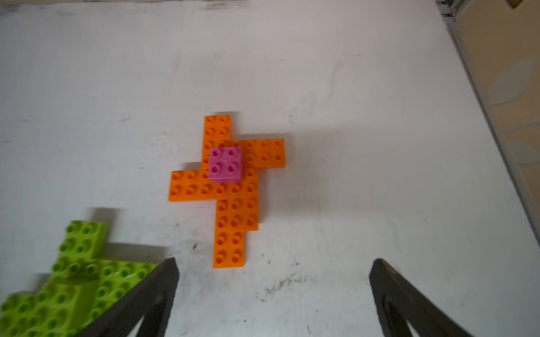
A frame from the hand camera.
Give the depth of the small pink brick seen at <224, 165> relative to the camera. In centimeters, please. 19.6 cm.
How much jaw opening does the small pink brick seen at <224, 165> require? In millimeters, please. 35 mm.
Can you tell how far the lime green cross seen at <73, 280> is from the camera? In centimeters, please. 17.9 cm.
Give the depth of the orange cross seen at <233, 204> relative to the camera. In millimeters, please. 203 mm.
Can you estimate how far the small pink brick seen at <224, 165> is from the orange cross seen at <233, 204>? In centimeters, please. 4.1 cm.
